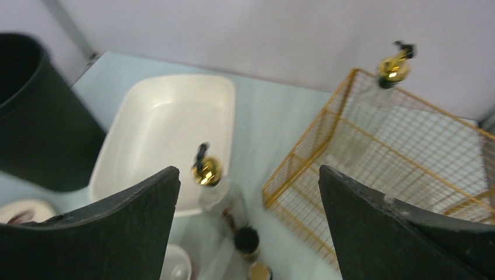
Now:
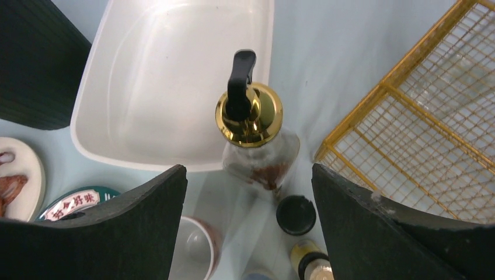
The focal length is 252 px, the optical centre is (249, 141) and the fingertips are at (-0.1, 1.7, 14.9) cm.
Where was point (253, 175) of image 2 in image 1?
[214, 206]
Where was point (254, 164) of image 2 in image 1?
[213, 198]
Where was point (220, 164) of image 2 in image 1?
[199, 209]
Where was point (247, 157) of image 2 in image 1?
[208, 194]
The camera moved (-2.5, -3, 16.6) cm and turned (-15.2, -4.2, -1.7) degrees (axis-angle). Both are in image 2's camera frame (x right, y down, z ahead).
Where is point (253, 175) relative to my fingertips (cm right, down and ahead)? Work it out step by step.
In image 1: (214, 206)
Lens distortion: small
Without the rotation = (214, 206) rotated by (15.2, 4.2, 1.7) degrees = (233, 137)
Shift in y = 137 - 175 = -38 px
Pixels from centre = 137 - 141 = -4 px
Depth = (focal length · move down - pixels from centre · move ahead) / shift = (252 · (-3) - (-4) · 16.6) / (-38) = (-756 - (-66.4)) / (-38) = -689.6 / (-38) = 18.1 cm
Right of the camera = (x - centre x) · depth / focal length = (253 - 249) · 18.1 / 252 = 0.3 cm
Down from the camera = (y - centre y) · depth / focal length = (175 - 141) · 18.1 / 252 = 2.4 cm
From the fingertips = (right, down, depth) - fingertips = (0.3, 2.4, 18.1) - (-0.1, 1.7, 14.9) = (0.4, 0.7, 3.2) cm
Would closing now pinch that exact spot? no
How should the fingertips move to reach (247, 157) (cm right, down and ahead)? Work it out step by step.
In image 1: (208, 194)
Lens distortion: small
Without the rotation = (208, 194) rotated by (15.2, 4.2, 1.7) degrees = (227, 125)
Shift in y = 125 - 157 = -32 px
Pixels from centre = 125 - 141 = -16 px
Depth = (focal length · move down - pixels from centre · move ahead) / shift = (252 · (-3) - (-16) · 16.6) / (-32) = (-756 - (-265.6)) / (-32) = -490.4 / (-32) = 15.3 cm
Right of the camera = (x - centre x) · depth / focal length = (247 - 249) · 15.3 / 252 = -0.1 cm
Down from the camera = (y - centre y) · depth / focal length = (157 - 141) · 15.3 / 252 = 1.0 cm
From the fingertips = (right, down, depth) - fingertips = (-0.1, 1.0, 15.3) - (-0.1, 1.7, 14.9) = (0.0, -0.7, 0.4) cm
Would closing now pinch that exact spot? maybe
